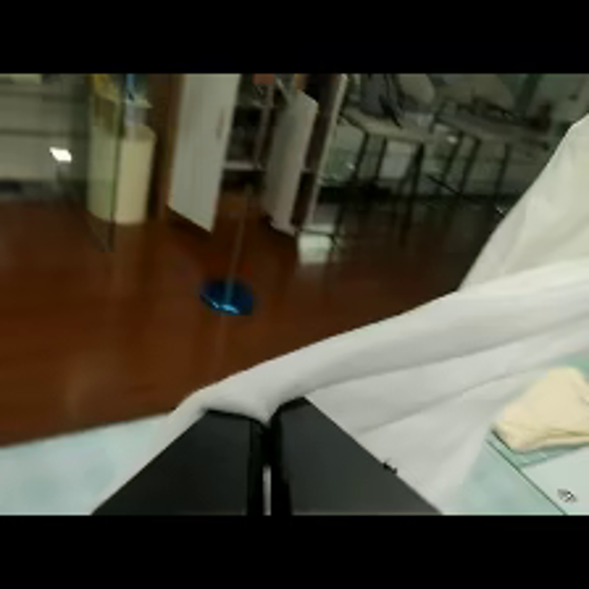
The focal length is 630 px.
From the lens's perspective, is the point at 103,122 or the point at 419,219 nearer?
the point at 103,122

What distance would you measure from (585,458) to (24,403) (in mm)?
1240

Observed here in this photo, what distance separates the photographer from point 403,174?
339.8 centimetres

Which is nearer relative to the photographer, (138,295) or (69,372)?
(69,372)

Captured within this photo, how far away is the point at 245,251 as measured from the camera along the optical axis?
255.4 cm

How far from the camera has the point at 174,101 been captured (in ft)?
7.802

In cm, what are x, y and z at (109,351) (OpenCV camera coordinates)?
(-47.1, 13.2, 180.7)

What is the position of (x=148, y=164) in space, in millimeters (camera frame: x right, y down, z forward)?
(-481, -540, 2427)

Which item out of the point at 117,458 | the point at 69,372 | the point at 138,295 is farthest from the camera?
the point at 138,295

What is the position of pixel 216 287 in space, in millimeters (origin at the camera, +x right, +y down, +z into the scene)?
(-203, -60, 2256)

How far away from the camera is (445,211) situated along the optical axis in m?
3.606

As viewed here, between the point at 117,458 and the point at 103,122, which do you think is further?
the point at 103,122

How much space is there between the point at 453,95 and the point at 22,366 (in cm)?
255.0

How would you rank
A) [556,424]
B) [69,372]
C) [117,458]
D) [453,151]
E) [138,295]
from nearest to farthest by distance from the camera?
[117,458] → [556,424] → [69,372] → [138,295] → [453,151]

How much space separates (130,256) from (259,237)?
616mm

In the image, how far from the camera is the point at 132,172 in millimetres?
2402

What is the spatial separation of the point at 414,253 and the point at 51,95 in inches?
67.01

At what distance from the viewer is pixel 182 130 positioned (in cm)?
242.2

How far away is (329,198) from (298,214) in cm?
40.9

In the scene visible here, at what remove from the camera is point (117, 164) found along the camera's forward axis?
2323 millimetres

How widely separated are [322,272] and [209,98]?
803 millimetres

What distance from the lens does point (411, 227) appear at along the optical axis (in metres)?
3.262

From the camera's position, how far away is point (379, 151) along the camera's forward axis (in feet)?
10.358
